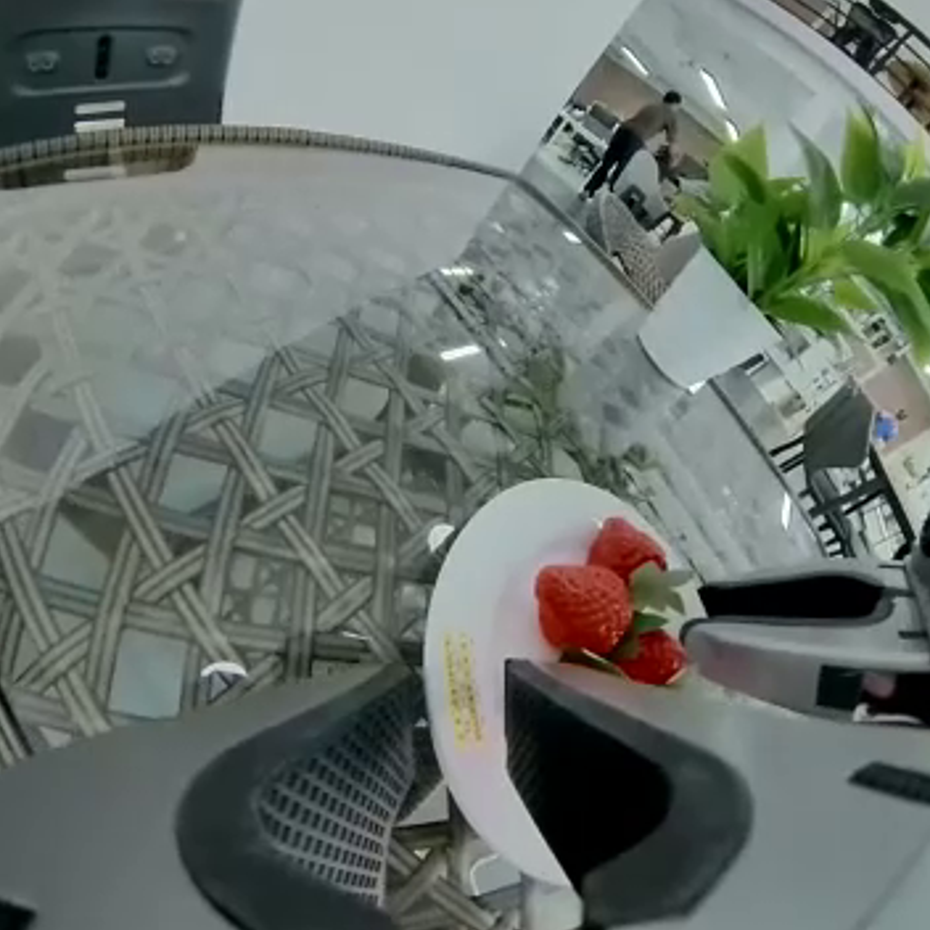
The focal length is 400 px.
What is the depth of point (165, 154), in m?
0.17
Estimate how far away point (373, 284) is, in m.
0.21
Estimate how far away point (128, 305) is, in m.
0.13
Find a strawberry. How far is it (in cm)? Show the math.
Pixel: (603, 598)
Opposite edges: (583, 564), (583, 651)
Span in the image = 651 − 564 = 87 px
Physical span ≈ 2.8 cm
Distance from the camera = focal length × physical span / span in the image = 400 × 2.8 / 87 = 12.9 cm
